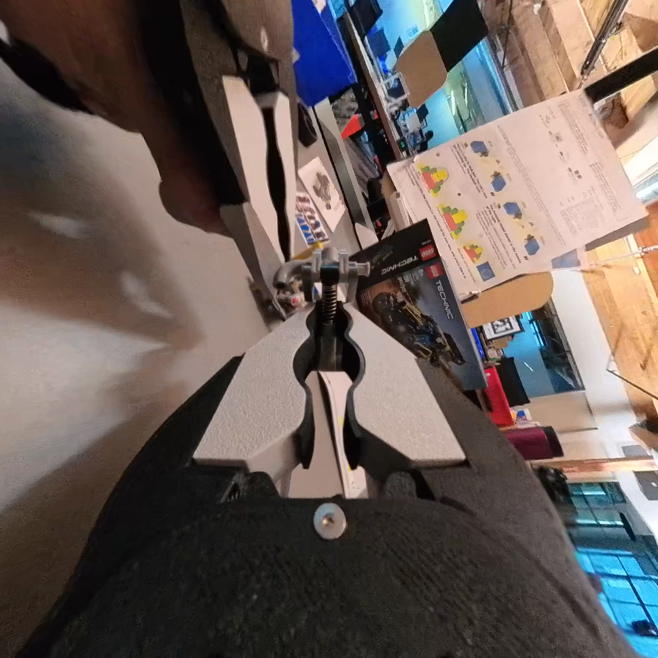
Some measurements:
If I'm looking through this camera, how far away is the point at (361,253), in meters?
0.465 meters

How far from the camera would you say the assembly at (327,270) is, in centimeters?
11.9 centimeters

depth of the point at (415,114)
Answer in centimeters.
480.5 centimeters

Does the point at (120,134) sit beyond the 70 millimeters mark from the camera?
yep

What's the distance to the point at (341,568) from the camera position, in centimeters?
4.4 centimeters

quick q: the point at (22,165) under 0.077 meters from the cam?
nope

